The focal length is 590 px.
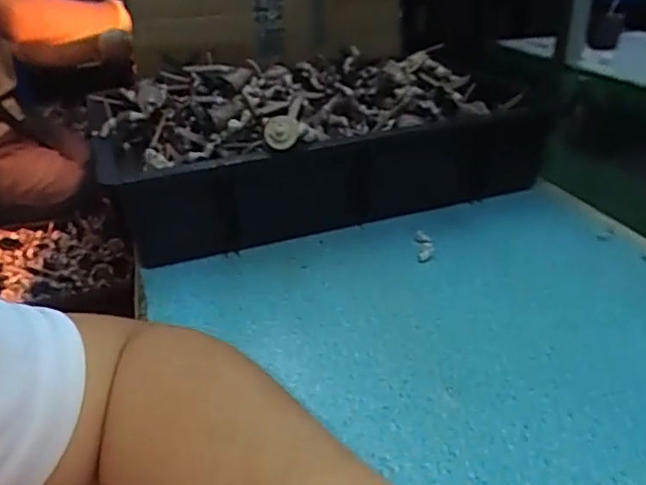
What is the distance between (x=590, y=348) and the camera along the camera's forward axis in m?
0.390

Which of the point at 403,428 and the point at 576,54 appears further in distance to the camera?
the point at 576,54

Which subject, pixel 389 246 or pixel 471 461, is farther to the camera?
pixel 389 246

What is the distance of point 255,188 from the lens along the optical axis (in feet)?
1.633

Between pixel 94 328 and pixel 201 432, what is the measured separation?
104 millimetres

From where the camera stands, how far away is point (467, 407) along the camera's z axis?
1.148 ft

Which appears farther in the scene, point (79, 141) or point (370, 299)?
point (79, 141)

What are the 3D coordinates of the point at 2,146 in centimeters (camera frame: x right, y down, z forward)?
(-59.9, -17.9, 107.8)

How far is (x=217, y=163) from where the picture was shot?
47.6cm

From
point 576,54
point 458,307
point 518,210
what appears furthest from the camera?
point 576,54

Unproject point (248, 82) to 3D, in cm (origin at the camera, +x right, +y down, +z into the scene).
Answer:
(-7.9, -16.9, 62.0)

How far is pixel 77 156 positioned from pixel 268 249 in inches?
35.86

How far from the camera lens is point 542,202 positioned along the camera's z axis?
23.54 inches

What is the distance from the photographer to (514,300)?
441 millimetres

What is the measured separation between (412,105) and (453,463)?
0.390 metres

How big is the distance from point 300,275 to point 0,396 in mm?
305

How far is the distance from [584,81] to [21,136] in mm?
1143

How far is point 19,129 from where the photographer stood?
117.2 cm

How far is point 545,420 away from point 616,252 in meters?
0.225

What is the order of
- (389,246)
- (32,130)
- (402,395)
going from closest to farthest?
1. (402,395)
2. (389,246)
3. (32,130)

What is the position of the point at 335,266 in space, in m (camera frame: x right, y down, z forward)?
(0.011, 0.021, 0.510)

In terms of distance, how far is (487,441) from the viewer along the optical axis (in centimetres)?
32.6

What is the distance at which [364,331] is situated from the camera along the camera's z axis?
421mm
